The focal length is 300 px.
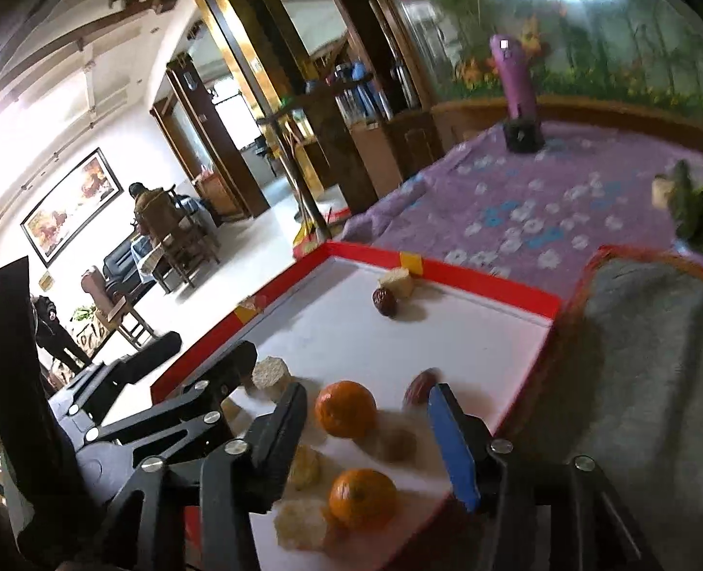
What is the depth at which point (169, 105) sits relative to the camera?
11.044ft

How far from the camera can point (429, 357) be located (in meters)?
0.195

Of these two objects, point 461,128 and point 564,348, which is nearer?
point 564,348

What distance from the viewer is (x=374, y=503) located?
0.108m

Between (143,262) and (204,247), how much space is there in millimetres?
726

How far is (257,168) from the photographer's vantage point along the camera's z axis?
4.442 meters

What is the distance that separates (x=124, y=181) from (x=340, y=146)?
4.535 meters

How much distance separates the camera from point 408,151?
141.9 centimetres

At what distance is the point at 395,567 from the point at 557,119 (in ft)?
4.625

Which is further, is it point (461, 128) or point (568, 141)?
point (461, 128)

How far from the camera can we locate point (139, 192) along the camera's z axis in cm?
245.1

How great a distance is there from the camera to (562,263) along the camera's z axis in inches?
8.43

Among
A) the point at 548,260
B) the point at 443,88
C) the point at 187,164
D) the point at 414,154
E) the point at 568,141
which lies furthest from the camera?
the point at 187,164

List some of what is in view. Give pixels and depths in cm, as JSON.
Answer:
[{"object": "purple flowered cloth", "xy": [527, 208], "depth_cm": 29.6}]

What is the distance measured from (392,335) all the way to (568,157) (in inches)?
17.07

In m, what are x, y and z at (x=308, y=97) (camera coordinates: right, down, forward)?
(-0.159, -0.680, 0.914)

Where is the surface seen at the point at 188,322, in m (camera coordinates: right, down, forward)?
(-1.372, 0.279, 2.222)

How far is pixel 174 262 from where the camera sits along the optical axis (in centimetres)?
273.8
